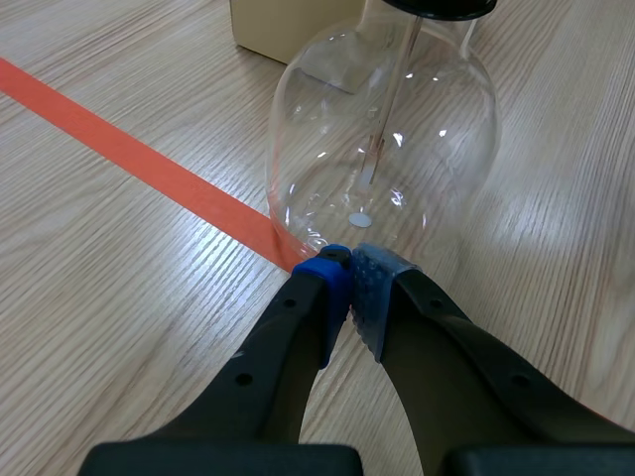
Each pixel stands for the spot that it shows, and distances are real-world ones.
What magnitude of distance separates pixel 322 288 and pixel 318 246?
9.0 centimetres

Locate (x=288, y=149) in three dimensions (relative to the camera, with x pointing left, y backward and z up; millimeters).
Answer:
(18, -222, 55)

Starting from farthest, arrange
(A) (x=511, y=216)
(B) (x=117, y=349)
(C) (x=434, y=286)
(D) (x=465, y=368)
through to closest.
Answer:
(A) (x=511, y=216), (B) (x=117, y=349), (C) (x=434, y=286), (D) (x=465, y=368)

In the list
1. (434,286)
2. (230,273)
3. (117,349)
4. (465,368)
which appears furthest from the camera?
(230,273)

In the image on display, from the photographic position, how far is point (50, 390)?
15.2cm

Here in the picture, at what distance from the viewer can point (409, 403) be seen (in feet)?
0.324

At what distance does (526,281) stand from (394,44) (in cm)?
13.9

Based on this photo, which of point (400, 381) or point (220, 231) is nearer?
point (400, 381)

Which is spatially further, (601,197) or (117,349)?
(601,197)

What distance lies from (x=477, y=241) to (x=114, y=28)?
0.284 metres

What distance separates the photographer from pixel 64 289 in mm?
173

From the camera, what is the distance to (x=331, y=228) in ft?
0.659

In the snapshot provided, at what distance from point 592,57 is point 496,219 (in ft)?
0.684

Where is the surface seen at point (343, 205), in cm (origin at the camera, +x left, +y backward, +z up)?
(-1.2, -20.8, 2.1)

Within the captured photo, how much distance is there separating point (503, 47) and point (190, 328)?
12.35 inches

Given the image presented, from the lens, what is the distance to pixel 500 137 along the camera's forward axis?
0.252m

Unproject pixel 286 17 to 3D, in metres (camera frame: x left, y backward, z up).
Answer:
(0.022, -0.244, 0.144)

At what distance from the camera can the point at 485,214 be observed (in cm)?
21.6

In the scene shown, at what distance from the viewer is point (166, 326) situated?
0.552 ft

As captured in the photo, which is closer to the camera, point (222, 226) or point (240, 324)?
point (240, 324)

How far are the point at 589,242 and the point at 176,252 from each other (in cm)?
21.9

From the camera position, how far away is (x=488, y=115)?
261mm

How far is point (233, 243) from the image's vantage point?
19.3 cm
